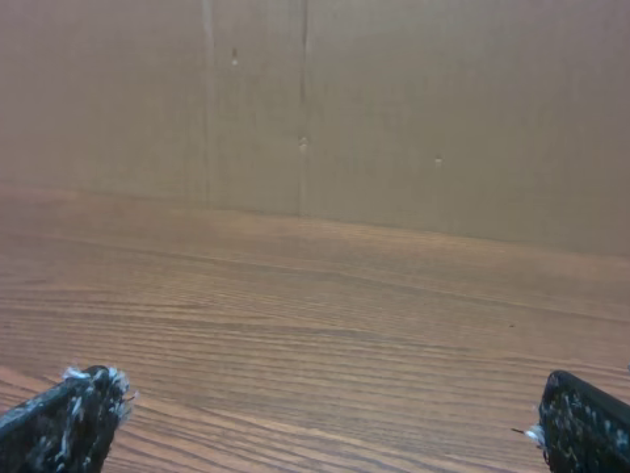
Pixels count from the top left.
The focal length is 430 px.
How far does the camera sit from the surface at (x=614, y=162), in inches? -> 20.9 in
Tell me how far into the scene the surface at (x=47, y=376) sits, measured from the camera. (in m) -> 0.350 m
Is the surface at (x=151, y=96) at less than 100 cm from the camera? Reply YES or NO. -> YES
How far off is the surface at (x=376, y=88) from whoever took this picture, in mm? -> 563 mm
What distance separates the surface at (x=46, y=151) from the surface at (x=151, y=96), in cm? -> 22.7 cm
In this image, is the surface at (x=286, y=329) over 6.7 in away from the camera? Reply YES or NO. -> YES
